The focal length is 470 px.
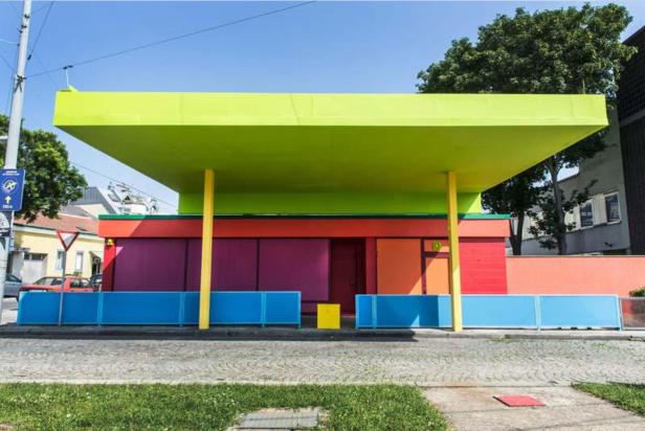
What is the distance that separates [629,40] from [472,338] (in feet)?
63.4

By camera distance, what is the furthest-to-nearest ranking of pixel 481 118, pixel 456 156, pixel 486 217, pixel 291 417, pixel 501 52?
pixel 501 52 > pixel 486 217 > pixel 456 156 > pixel 481 118 > pixel 291 417

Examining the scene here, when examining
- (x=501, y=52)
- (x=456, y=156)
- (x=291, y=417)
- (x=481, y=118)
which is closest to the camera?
(x=291, y=417)

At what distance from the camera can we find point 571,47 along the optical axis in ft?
70.1

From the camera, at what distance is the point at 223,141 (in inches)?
418

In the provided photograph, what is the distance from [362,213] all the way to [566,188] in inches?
703

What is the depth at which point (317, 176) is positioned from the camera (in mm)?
14203

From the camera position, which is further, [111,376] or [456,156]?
[456,156]

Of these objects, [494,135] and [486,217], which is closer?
[494,135]

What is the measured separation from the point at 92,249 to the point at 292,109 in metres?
35.4

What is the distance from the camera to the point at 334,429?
15.4 ft

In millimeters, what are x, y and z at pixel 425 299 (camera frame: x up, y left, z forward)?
(-2296, -2809, 12711)

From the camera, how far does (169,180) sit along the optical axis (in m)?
14.9

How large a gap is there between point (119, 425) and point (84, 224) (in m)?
41.5

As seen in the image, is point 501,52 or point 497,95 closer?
point 497,95

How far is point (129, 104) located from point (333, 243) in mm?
9396

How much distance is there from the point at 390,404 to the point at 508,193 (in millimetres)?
22449

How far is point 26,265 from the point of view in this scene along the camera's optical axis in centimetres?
3225

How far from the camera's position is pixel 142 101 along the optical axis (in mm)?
9570

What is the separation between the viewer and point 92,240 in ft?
129

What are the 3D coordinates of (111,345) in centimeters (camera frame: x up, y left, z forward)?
(-288, 467, 1032)

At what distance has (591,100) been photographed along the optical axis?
31.7 feet

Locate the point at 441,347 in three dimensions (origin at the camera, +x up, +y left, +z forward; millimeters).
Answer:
(-2958, -2654, 10422)
